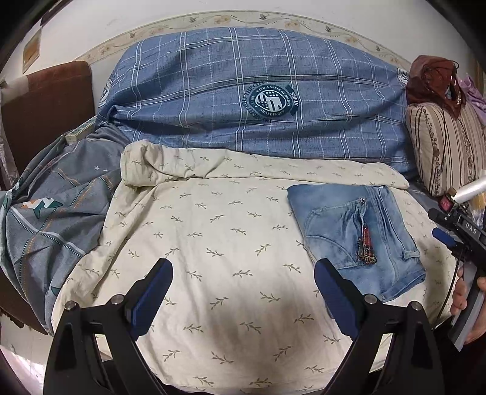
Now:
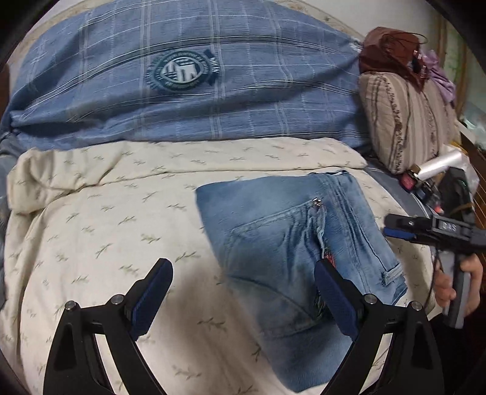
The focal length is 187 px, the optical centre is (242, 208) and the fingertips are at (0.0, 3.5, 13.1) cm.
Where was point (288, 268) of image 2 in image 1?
[342, 231]
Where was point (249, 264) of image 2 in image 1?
[321, 228]
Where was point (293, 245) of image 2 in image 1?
[346, 220]
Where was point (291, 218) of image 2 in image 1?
[346, 208]
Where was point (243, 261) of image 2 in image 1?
[318, 226]
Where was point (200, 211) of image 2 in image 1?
[289, 202]
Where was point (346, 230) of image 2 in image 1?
[380, 220]
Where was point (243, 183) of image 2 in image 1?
[319, 186]
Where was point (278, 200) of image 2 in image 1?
[339, 198]
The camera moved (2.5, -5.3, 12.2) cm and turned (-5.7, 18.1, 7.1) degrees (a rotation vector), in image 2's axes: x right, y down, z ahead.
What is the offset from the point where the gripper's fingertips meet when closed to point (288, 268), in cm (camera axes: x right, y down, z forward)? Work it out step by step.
In image 1: (342, 231)
Lens distortion: large, but it has little effect on this depth
Corrected for the turn = (342, 231) rotated by (5.7, -18.1, -7.1) degrees = (276, 203)
Parallax in y = 203 - 268 = -65 px
Pixels from centre = 203 - 208 = -5 px
Depth = (focal length · move down - pixels from centre · move ahead) / parallax = (187 · (-5.3) - (-5) · 12.2) / (-65) = (-991.1 - (-61)) / (-65) = -930.1 / (-65) = 14.3 cm
Right of the camera ≈ 3.7 cm
Down from the camera ≈ 4.8 cm
From the fingertips = (right, down, depth) - fingertips = (3.7, 4.8, 14.3) - (0.0, 3.5, 13.1) = (3.7, 1.3, 1.2) cm
If I closed now, would that point be between the fingertips? maybe
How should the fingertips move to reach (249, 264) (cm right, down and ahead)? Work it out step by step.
In image 1: (321, 228)
Lens distortion: small
Corrected for the turn = (321, 228) rotated by (5.7, -18.1, -7.1) degrees = (258, 203)
Parallax in y = 203 - 264 = -61 px
Pixels from centre = 203 - 208 = -5 px
Depth = (focal length · move down - pixels from centre · move ahead) / parallax = (187 · (-5.3) - (-5) · 12.2) / (-61) = (-991.1 - (-61)) / (-61) = -930.1 / (-61) = 15.2 cm
Right of the camera = (x - centre x) · depth / focal length = (249 - 242) · 15.2 / 187 = 0.6 cm
Down from the camera = (y - centre y) · depth / focal length = (264 - 208) · 15.2 / 187 = 4.6 cm
From the fingertips = (right, down, depth) - fingertips = (0.6, 4.6, 15.2) - (0.0, 3.5, 13.1) = (0.6, 1.1, 2.1) cm
If I closed now, would that point be between the fingertips? no
